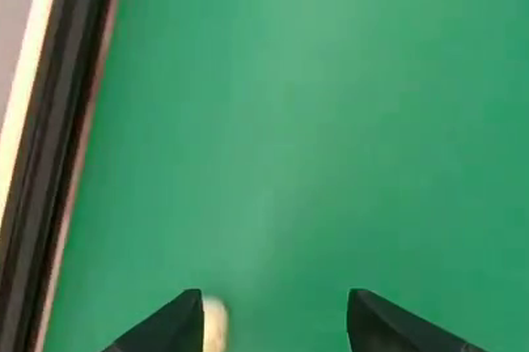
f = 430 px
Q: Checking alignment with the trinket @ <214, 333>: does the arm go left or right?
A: left
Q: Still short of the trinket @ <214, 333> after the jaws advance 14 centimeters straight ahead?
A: no
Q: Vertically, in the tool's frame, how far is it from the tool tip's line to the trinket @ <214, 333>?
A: down by 5.0 centimeters
